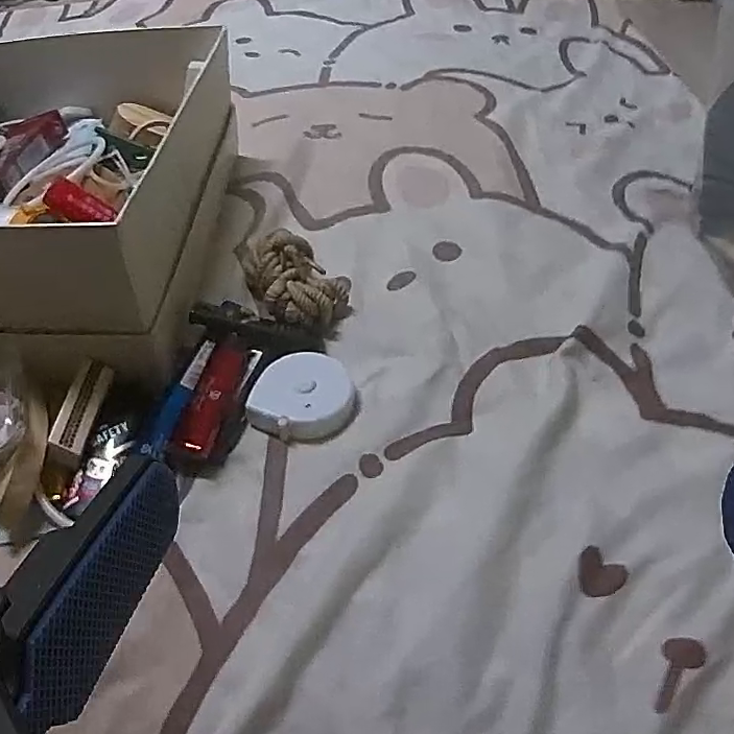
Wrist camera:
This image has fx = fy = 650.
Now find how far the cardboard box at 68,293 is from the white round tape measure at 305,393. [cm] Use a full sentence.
The white round tape measure at 305,393 and the cardboard box at 68,293 sit about 13.5 cm from each other.
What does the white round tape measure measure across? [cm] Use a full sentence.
The physical width of the white round tape measure comes out to 5.7 cm.
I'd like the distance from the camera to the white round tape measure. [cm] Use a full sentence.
The camera sees the white round tape measure at a depth of 33.1 cm.
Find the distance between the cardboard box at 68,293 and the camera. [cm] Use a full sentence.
From the viewpoint of this photo, the cardboard box at 68,293 is 27.8 cm away.
